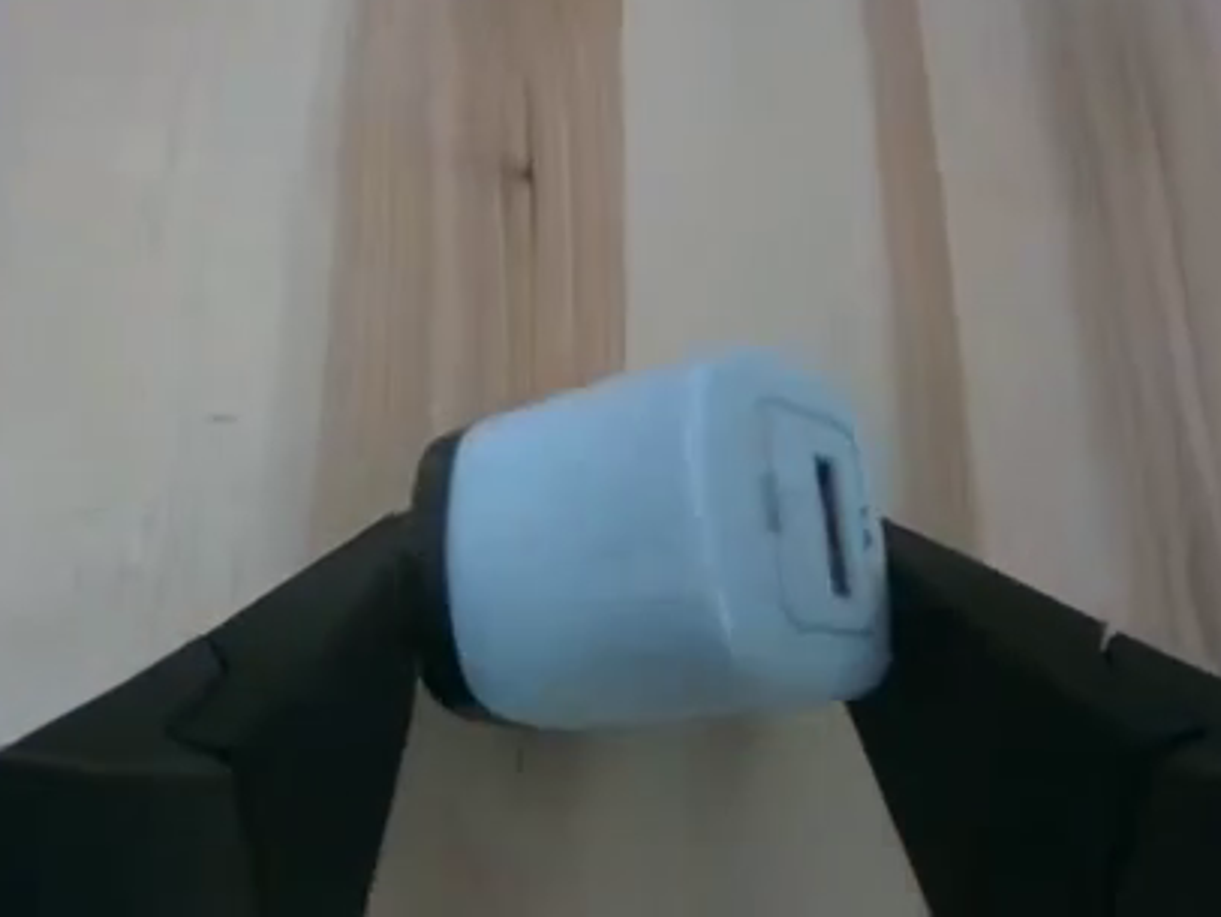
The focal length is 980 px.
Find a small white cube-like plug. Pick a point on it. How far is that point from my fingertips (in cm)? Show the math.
Where the fingertips would meet: pixel (635, 556), depth ≈ 11.0 cm
Small white cube-like plug: pixel (654, 560), depth ≈ 7.8 cm
Forward = object depth − fingertip depth = 7.8 − 11.0 = -3.2 cm
Right of the fingertips ≈ -0.1 cm
Down from the fingertips ≈ -0.5 cm
Total distance = √(forward² + right² + down²) = √((-3.2)² + (-0.1)² + (-0.5)²) = 3.2 cm
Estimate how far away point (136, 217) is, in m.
0.13
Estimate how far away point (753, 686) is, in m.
0.08
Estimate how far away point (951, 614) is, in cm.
7.9
